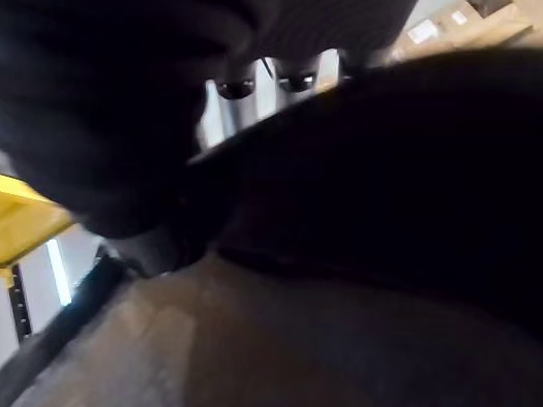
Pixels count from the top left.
Please identify which of point x=329, y=309 and point x=93, y=146 is nearest the camera.
point x=93, y=146
depth of point x=154, y=267
Measure in centimeters. Number only.
11.5
What distance separates point x=379, y=281 from the camera? Measure in centimeters. Number only.
11.7
Say whether point x=118, y=344 is located less than 14 centimeters from the camera that shot this. Yes or no?
Yes.
What's the camera's distance to point x=259, y=380? Measure in centimeters. Number only.
9.8
Estimate how far point x=379, y=281 lies from point x=118, y=344 in the physical scene. Measure in centimeters. Number only.
9.7
Tell me the distance between the camera and point x=123, y=396. Measure in centimeters. Number only.
11.4
